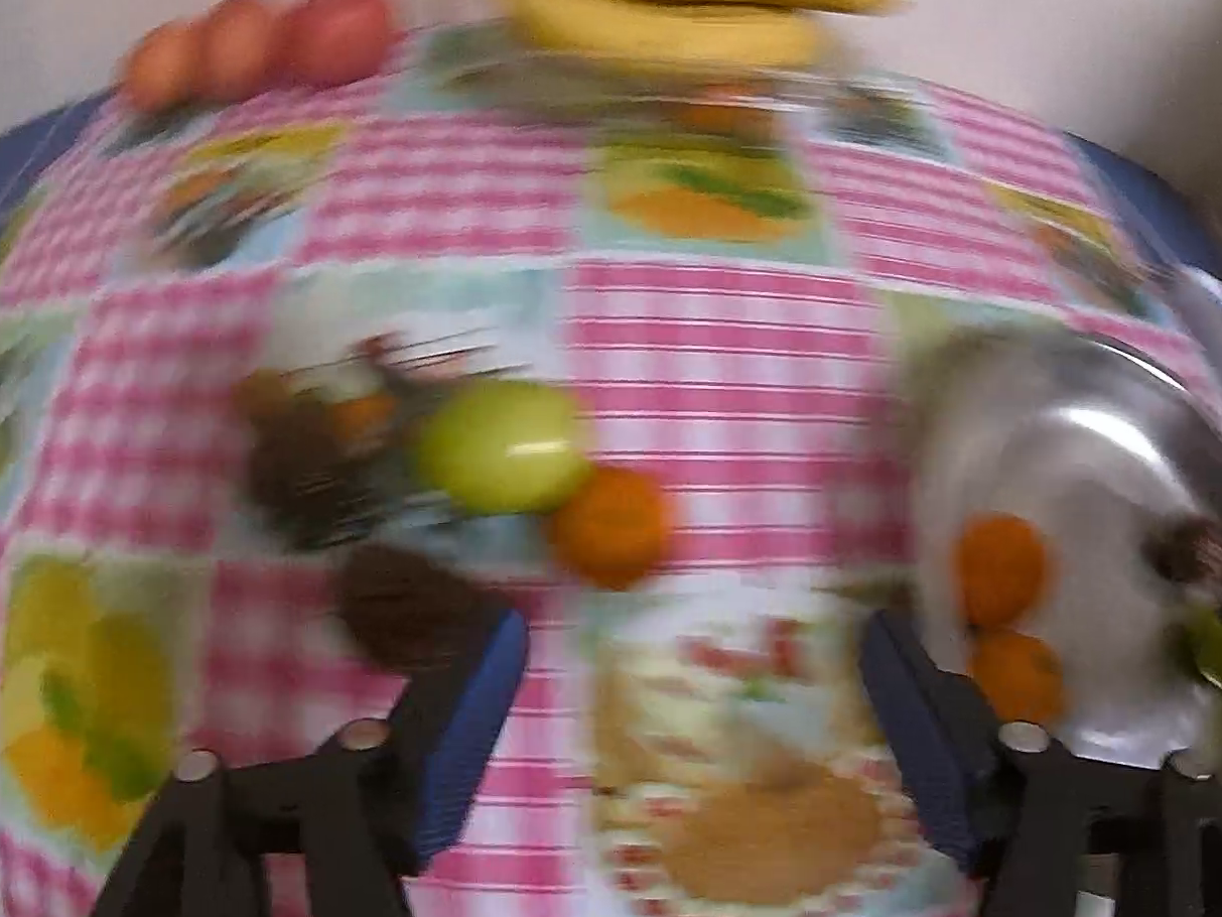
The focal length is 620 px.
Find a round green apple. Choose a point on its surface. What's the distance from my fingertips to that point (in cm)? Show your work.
Where the fingertips would meet: pixel (684, 607), depth: about 13.1 cm
Round green apple: pixel (501, 447), depth: about 16.4 cm
Forward = object depth - fingertip depth = 16.4 - 13.1 = 3.3 cm
Right of the fingertips: about -5.0 cm
Down from the fingertips: about -3.4 cm
Total distance = sqrt(forward^2 + right^2 + down^2) = sqrt(3.3^2 + (-5.0)^2 + (-3.4)^2) = 6.9 cm
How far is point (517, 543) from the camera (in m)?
0.18
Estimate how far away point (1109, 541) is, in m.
0.22
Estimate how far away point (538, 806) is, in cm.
14.9
